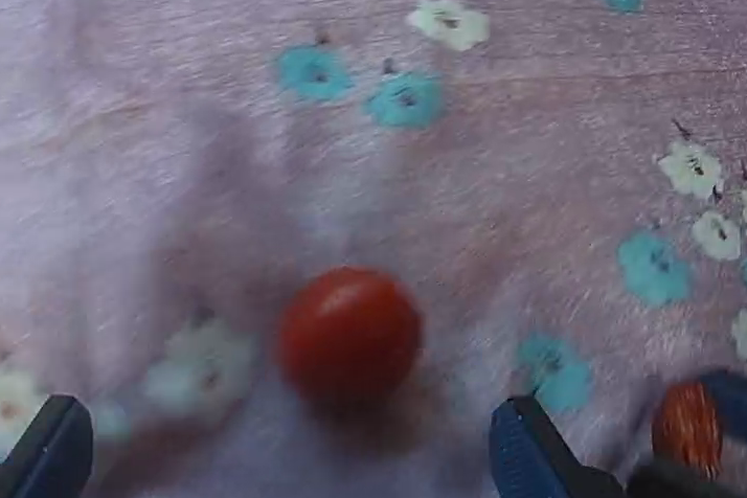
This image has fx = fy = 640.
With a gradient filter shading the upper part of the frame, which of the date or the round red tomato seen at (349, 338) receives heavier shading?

the round red tomato

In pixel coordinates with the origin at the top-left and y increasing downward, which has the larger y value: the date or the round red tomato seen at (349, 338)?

the date

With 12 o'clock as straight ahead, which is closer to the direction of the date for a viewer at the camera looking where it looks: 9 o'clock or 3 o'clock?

3 o'clock

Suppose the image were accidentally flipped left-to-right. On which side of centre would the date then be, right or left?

left

